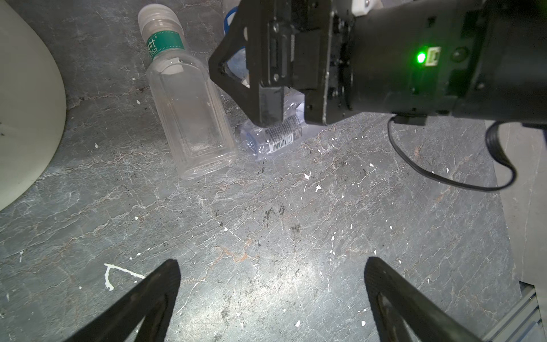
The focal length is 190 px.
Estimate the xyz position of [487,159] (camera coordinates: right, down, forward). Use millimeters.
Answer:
(510, -5, 454)

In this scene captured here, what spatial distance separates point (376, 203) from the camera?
31.8 cm

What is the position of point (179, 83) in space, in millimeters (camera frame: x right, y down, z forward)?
(-85, -66, 173)

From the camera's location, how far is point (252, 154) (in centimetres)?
25.0

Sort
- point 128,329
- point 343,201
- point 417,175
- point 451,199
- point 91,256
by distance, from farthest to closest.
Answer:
point 451,199, point 417,175, point 343,201, point 91,256, point 128,329

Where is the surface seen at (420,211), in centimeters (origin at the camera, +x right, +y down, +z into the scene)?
(27.4, 8.5, 35.5)

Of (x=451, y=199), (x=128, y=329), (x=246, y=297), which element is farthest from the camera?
(x=451, y=199)

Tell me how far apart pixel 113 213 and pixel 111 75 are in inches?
5.32

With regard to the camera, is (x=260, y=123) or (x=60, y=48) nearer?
(x=260, y=123)

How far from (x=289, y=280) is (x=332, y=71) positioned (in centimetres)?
24.4

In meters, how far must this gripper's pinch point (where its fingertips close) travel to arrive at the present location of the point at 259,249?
0.16

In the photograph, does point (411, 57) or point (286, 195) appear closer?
point (411, 57)

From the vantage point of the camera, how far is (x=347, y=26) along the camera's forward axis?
0.11 meters

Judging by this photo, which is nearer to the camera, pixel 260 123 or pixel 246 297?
pixel 260 123

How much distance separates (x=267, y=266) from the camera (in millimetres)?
244

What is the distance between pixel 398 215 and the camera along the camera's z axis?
1.095 feet

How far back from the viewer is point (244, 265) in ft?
0.77

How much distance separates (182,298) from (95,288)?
0.262 feet

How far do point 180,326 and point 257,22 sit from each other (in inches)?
10.64

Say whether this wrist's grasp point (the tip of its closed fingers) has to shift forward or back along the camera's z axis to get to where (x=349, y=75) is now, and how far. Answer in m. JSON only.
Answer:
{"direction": "forward", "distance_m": 0.019}

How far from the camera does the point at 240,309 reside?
22.7 centimetres

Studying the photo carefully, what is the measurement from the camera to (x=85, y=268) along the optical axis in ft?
0.60

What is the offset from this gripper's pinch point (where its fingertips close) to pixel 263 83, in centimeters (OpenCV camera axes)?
(-0.5, -9.0, 0.7)

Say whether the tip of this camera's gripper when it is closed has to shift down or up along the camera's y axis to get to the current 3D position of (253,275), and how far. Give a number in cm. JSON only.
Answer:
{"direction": "down", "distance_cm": 8.0}

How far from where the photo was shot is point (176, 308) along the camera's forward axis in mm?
205

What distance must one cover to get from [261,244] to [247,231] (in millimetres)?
25

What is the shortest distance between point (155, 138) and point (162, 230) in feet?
0.31
